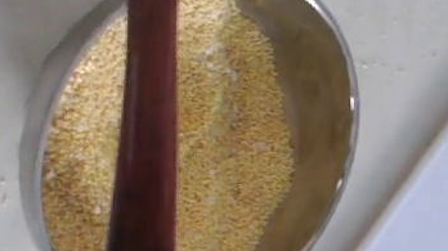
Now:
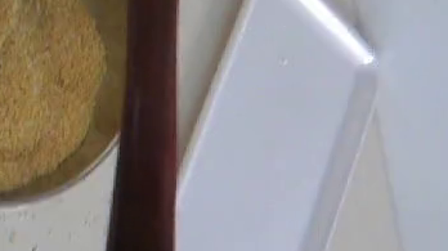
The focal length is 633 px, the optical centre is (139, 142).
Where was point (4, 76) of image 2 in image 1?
[183, 181]
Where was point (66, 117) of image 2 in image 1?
[237, 234]
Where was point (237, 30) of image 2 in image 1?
[435, 149]
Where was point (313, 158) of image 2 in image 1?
out of view
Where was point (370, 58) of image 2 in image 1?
out of view
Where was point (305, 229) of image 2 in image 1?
out of view
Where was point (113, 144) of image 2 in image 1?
out of view
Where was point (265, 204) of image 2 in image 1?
out of view
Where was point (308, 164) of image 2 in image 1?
out of view
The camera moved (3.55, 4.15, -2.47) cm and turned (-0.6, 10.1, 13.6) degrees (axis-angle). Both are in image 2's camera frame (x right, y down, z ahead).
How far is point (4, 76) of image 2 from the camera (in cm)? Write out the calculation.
Same point in image 1: (183, 181)
Lens distortion: small
With the camera's turn undone = (183, 181) rotated by (0.6, -10.1, -13.6) degrees = (79, 176)
Shift in y = 176 - 76 = 100 px
Pixels from centre = 176 - 142 = 34 px
Depth = (focal length × move down - pixels from centre × move ahead) / shift = (633 × 4.15 - 34 × (-2.47)) / 100 = (2626.95 - (-83.98)) / 100 = 2710.93 / 100 = 27.1 cm
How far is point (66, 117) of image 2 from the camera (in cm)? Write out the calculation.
Same point in image 1: (237, 234)
Lens distortion: small
With the camera's turn undone = (237, 234) rotated by (0.6, -10.1, -13.6) degrees = (143, 214)
Shift in y = 214 - 117 = 97 px
Pixels from centre = 214 - 142 = 72 px
Depth = (focal length × move down - pixels from centre × move ahead) / shift = (633 × 4.15 - 72 × (-2.47)) / 97 = (2626.95 - (-177.84)) / 97 = 2804.79 / 97 = 28.9 cm
